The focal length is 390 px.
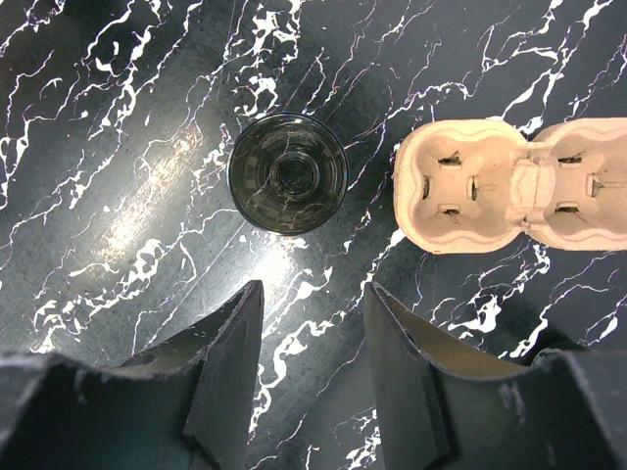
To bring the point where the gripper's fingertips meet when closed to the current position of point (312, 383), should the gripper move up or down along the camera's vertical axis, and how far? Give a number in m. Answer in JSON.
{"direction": "down", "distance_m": 0.132}

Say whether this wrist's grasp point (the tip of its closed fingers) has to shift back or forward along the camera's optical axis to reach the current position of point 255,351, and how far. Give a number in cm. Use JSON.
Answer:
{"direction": "back", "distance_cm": 2.2}

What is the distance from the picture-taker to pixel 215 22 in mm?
347

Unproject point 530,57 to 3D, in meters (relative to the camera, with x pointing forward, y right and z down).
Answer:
(0.353, 0.198, -0.169)

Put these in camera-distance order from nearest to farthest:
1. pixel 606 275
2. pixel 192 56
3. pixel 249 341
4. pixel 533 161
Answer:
pixel 249 341 < pixel 533 161 < pixel 192 56 < pixel 606 275

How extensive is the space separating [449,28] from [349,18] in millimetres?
92

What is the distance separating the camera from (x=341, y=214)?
376 millimetres

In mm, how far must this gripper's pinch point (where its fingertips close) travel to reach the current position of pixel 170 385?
95

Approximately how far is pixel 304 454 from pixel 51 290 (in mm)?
316

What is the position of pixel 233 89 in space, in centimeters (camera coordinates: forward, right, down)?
(35.6, -7.8, -13.9)

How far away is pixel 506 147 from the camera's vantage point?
30.9 cm

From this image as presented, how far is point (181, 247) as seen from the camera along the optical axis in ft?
1.244

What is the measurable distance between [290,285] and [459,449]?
1.087 feet

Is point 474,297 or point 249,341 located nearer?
point 249,341

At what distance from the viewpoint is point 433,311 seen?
39.1 centimetres

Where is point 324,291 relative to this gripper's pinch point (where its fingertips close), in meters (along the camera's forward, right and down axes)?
(0.238, 0.009, 0.033)

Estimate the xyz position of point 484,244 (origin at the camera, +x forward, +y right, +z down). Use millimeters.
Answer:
(308, 135, 4)

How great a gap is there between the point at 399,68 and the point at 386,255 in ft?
0.580

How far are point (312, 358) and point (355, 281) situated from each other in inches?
3.68

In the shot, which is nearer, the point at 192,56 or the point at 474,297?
the point at 192,56

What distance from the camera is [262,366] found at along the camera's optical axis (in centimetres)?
39.9

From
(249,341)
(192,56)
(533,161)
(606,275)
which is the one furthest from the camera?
(606,275)

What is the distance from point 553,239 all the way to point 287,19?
29.9cm

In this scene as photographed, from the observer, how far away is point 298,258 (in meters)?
0.381

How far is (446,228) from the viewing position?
0.319m

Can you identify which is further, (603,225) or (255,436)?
(255,436)

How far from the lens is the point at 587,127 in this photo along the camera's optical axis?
0.296 meters
